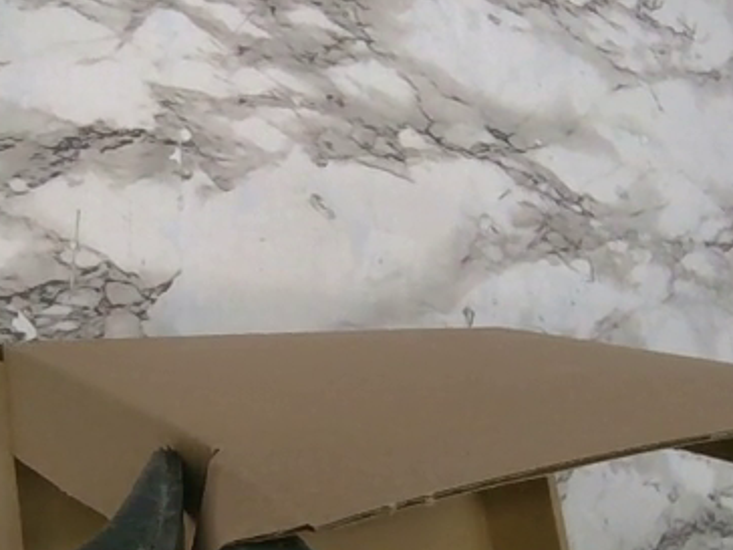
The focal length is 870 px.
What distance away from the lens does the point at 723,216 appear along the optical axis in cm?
50.3

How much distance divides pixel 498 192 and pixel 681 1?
0.699 feet

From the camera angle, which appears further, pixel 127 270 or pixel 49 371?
pixel 127 270

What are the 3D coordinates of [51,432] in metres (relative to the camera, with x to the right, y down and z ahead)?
(-0.075, 0.037, 0.198)

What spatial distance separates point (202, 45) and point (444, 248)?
0.13 m

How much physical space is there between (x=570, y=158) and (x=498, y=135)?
0.05 metres

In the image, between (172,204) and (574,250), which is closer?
(172,204)

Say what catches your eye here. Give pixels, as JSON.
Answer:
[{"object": "paper box", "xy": [440, 399]}]

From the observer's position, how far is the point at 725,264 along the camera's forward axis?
490 mm

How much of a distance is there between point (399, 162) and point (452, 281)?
5.4cm

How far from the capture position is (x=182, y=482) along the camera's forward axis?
0.414 ft

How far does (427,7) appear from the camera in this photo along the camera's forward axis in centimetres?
41.2

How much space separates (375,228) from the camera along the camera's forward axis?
1.173 feet

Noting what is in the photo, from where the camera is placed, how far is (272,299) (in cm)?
32.0

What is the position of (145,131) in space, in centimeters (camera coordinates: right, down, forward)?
(-7.9, -5.1, 30.9)

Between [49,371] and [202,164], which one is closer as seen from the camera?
[49,371]

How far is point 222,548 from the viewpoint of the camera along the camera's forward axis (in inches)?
3.87

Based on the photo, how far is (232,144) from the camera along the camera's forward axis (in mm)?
329
